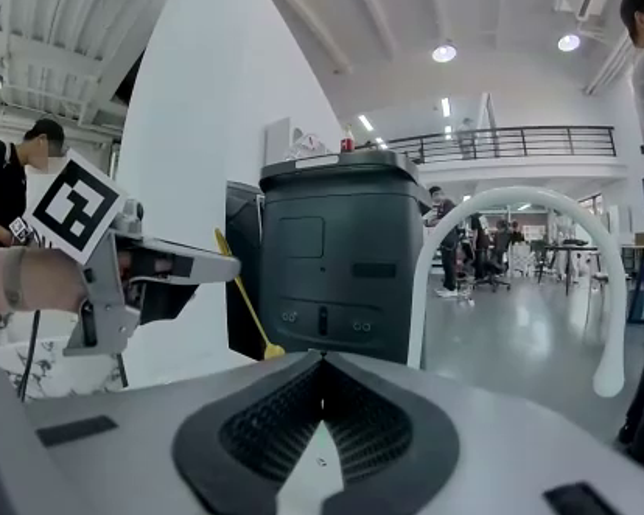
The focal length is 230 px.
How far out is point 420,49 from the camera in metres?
3.85

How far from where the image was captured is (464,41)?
3307mm

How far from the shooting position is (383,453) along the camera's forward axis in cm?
6.9

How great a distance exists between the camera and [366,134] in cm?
573.6

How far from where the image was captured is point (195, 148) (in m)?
0.51

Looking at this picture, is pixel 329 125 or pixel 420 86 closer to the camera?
pixel 329 125

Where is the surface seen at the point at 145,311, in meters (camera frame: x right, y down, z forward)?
(-0.179, 0.058, 0.205)

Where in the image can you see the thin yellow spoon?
(246,293)

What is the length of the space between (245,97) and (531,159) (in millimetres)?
5354

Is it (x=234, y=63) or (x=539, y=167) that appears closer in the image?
(x=234, y=63)

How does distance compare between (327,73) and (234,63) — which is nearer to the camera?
(234,63)

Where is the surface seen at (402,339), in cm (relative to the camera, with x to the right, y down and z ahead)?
(21.9, 23.0, 61.3)

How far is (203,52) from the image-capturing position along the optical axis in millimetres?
468

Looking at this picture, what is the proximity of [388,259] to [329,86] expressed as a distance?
6.21 metres

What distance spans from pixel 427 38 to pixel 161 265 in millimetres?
6195

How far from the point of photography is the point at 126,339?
16.8 cm

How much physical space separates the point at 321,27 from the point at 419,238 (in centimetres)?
554.9

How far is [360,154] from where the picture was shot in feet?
1.87
